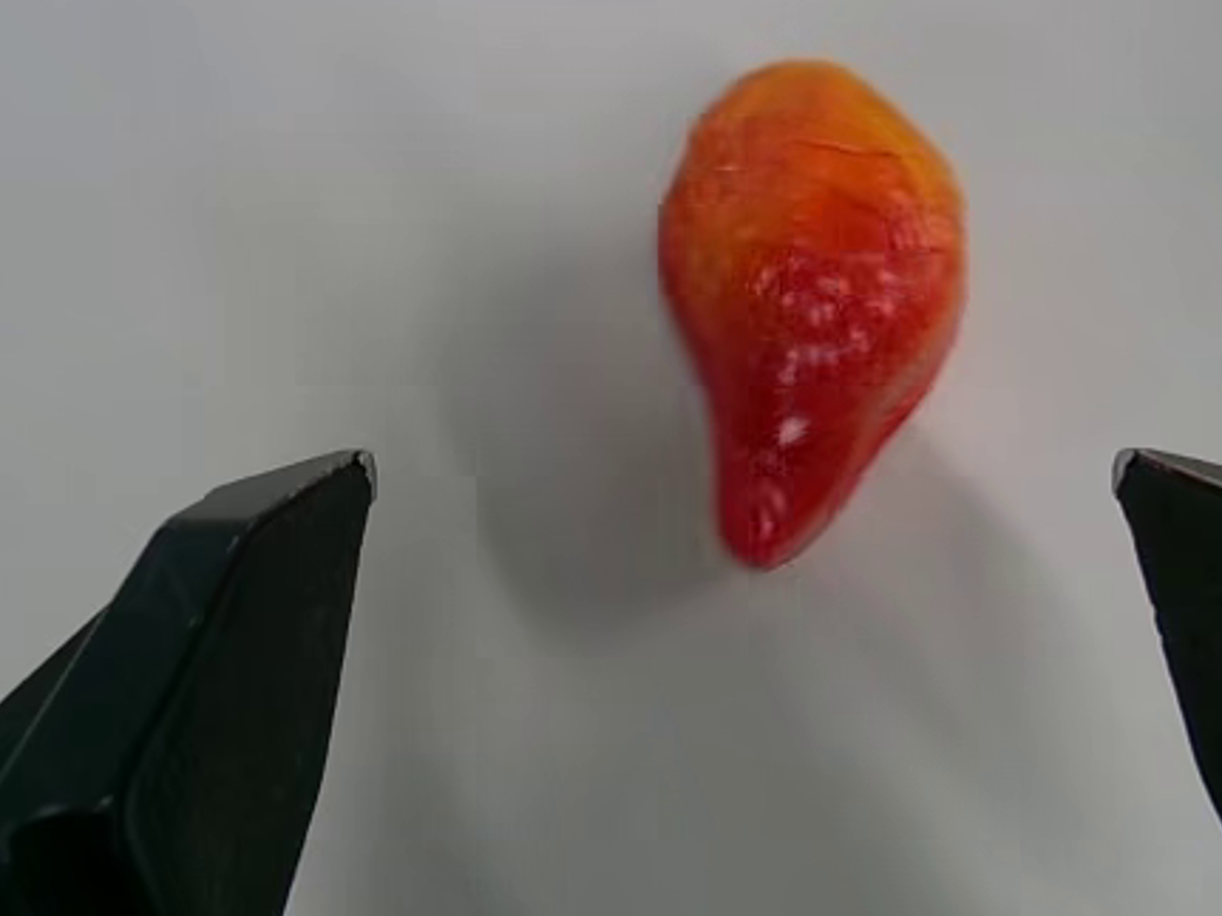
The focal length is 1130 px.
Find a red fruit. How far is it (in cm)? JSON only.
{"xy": [817, 293], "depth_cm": 14.5}
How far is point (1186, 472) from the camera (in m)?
0.092
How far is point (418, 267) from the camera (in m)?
0.196
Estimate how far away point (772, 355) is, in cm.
14.5
